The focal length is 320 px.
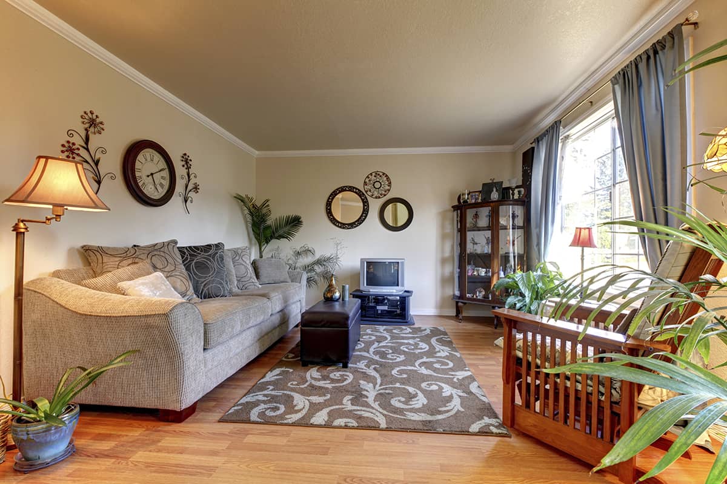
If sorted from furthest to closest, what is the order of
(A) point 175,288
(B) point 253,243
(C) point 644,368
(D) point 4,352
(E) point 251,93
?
(B) point 253,243
(E) point 251,93
(A) point 175,288
(D) point 4,352
(C) point 644,368

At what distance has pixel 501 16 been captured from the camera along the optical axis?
1.95 metres

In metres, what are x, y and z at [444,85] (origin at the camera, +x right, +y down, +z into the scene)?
(0.70, -1.36, 2.75)

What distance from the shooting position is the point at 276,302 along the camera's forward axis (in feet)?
9.67

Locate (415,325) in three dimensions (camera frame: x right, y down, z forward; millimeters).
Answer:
(642, 1020, 3887)

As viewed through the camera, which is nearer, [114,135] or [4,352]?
[4,352]

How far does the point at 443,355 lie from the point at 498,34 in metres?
2.50

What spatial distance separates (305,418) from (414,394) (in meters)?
0.73

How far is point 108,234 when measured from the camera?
94.4 inches

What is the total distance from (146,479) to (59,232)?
1655 mm

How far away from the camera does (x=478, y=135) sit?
4.00 meters

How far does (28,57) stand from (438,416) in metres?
3.23

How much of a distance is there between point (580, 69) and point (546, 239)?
154 centimetres

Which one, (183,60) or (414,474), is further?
(183,60)

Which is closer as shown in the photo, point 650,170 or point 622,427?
point 622,427

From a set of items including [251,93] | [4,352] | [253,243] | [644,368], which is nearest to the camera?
[644,368]

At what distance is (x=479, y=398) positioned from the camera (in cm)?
204

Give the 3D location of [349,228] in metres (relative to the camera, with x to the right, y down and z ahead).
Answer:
(-0.21, -0.20, 4.60)

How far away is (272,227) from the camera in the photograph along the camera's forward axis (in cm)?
455

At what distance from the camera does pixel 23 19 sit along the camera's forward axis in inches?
73.5

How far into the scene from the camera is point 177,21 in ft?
6.52

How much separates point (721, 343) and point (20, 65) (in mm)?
4248

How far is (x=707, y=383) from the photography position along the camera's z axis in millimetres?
577
